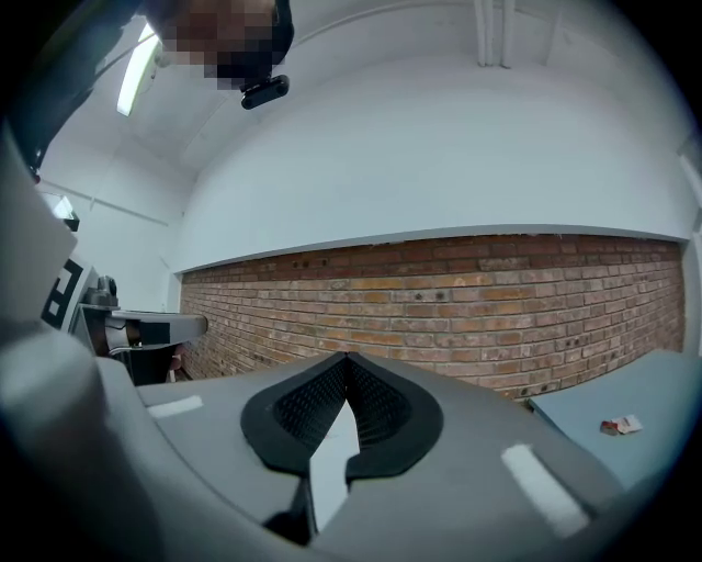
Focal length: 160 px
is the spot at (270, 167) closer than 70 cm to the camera no
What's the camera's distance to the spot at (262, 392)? 5.8 cm
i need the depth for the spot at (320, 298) 80.9 cm
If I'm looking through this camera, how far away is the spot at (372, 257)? 73.6 cm
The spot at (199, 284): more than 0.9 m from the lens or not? yes
